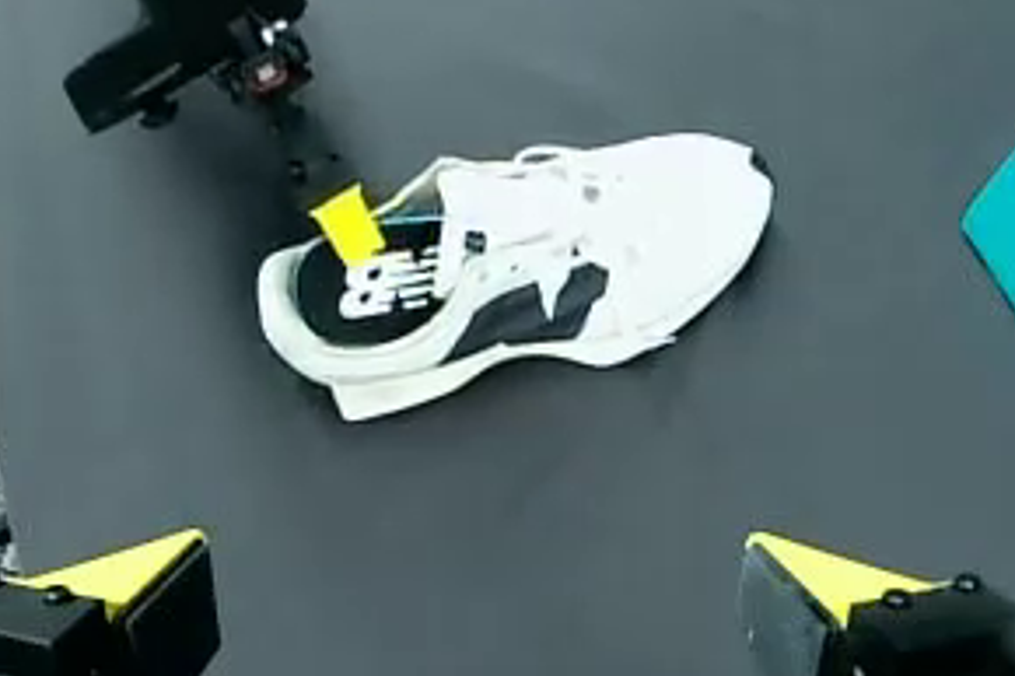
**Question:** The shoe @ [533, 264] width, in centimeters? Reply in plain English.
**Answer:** The width of the shoe @ [533, 264] is 11.0 cm.

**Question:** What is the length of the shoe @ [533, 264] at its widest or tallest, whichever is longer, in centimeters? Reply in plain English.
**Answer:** Tip to tip, the shoe @ [533, 264] measures about 28.5 cm.

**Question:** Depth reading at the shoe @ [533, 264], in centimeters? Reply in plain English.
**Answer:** The shoe @ [533, 264] has a depth from the camera of 35.9 cm.

